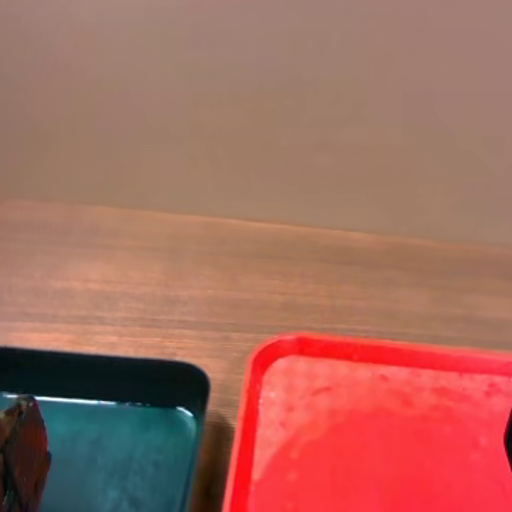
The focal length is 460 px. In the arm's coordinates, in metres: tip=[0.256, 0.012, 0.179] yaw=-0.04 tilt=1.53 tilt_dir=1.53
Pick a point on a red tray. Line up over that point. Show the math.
Red tray: at (278, 458)
Where the gripper would land: below the picture
Error right in the picture ≈ 0.018 m
Error up in the picture ≈ 0.135 m
Picture right, in the arm's axes = (cos(yaw), sin(yaw)) = (cos(-0.04), sin(-0.04)) = (0.999, -0.040)
Picture up, in the arm's axes = (-sin(yaw), cos(yaw)) = (0.040, 0.999)
Move = error right × picture right + error up × picture up = 0.018 × (0.999, -0.040) + 0.135 × (0.040, 0.999) = (0.023, 0.134) m
Target = tip + move = (0.256, 0.012) + (0.023, 0.134) = (0.279, 0.146) m
Length of the move = √(0.023² + 0.134²) = 0.136 m
Lined up already (within 0.02 m)? 0.136 ≥ 0.02, so no
